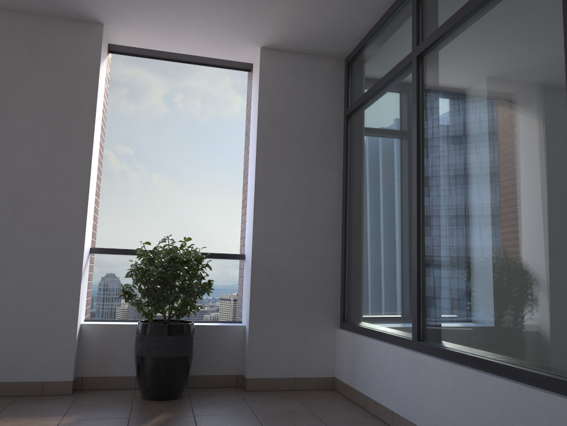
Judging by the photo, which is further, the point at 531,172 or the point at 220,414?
the point at 220,414

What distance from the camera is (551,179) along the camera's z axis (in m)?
2.02

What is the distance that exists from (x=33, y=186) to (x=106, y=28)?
4.69ft

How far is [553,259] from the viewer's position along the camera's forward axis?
198cm

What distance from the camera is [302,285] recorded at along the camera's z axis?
13.6ft

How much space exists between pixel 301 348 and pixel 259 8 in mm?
2700

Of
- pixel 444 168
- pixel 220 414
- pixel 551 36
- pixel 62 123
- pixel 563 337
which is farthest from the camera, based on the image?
pixel 62 123

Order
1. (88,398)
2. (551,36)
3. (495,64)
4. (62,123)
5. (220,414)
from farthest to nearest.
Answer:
(62,123), (88,398), (220,414), (495,64), (551,36)

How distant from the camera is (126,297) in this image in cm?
356

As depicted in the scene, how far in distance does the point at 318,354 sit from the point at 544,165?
8.49 ft

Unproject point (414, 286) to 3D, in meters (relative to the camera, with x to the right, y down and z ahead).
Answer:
(0.80, 0.45, 3.00)

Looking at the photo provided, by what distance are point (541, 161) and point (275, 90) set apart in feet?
8.64

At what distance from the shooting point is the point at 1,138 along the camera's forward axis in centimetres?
371

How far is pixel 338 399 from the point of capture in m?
3.76

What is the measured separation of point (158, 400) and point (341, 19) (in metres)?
3.16

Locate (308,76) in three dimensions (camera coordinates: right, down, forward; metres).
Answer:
(0.22, -1.22, 4.38)

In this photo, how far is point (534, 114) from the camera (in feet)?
7.03

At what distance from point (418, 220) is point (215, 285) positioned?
201cm

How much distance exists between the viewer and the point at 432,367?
2.68 meters

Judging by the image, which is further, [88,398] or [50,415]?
[88,398]

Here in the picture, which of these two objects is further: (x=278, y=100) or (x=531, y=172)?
(x=278, y=100)

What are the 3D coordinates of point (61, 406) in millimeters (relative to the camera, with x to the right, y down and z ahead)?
(-1494, 1300, 3308)

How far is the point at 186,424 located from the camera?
300 centimetres
